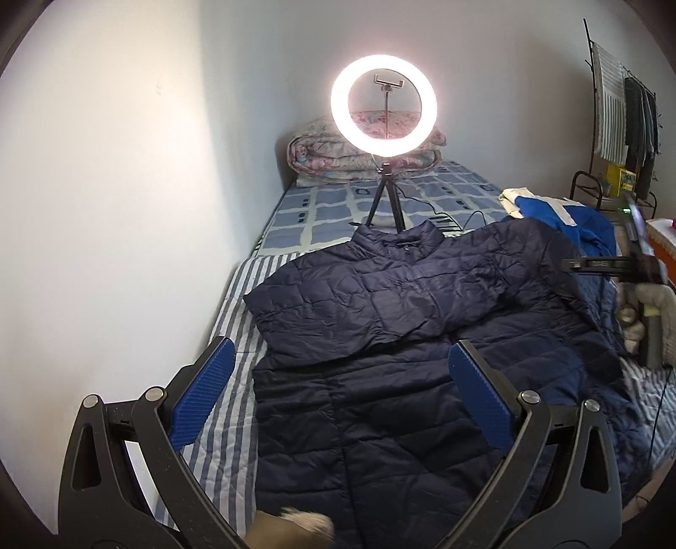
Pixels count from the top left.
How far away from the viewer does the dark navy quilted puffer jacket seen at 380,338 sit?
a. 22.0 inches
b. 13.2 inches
b. 13.2 inches
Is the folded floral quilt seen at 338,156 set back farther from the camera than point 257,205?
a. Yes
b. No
a. Yes
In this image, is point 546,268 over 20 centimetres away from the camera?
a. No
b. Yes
b. Yes
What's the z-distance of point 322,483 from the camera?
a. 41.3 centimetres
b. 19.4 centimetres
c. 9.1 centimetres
b. 19.4 centimetres
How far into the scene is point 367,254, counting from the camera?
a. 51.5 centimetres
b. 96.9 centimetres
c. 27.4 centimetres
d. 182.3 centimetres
a. 51.5 centimetres
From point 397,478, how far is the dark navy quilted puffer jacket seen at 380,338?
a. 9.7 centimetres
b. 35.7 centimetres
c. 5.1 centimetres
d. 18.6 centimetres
d. 18.6 centimetres
